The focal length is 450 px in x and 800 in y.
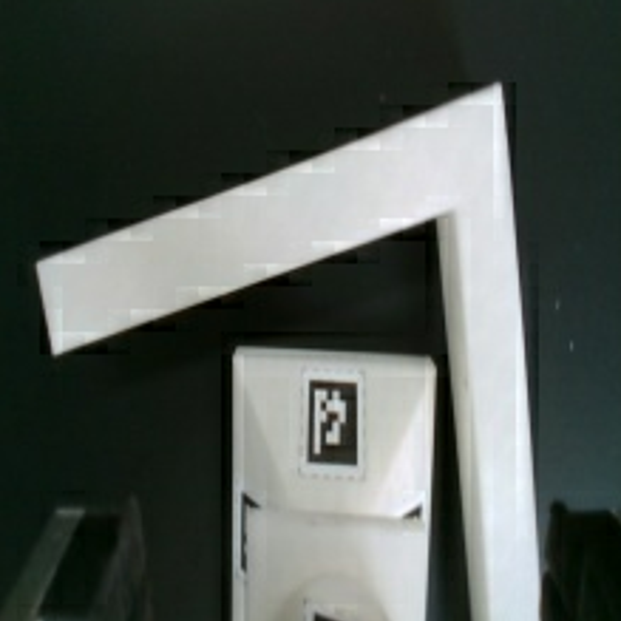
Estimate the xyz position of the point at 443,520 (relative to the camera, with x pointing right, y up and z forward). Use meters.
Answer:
(0.059, -0.053, 0.200)

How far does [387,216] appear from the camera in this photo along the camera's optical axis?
6.22 inches

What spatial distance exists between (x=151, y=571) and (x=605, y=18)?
234 millimetres

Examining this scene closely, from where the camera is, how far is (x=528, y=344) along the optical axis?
19.0 cm

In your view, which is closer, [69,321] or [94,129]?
[69,321]

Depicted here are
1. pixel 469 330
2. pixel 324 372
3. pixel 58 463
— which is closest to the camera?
pixel 469 330

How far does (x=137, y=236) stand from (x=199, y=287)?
24 mm

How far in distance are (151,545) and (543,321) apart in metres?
0.182

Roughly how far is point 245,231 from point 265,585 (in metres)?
0.067

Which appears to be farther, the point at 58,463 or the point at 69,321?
the point at 58,463

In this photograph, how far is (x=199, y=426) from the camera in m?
0.200

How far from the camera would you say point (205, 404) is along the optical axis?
19.9 centimetres

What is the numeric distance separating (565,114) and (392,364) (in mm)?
90

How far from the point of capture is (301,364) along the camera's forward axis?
0.185 m

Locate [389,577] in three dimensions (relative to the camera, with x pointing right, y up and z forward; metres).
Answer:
(0.024, -0.046, 0.138)

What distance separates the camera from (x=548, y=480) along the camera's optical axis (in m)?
0.197

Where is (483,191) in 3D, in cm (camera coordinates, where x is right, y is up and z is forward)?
(6.1, 2.4, 15.7)

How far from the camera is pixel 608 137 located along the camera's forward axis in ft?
0.592

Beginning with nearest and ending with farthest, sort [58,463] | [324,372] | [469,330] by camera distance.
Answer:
[469,330] < [324,372] < [58,463]

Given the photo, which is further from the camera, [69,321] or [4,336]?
[4,336]

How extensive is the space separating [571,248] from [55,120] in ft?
0.711

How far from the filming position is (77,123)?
188 millimetres

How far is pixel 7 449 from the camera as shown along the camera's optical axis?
0.205 m
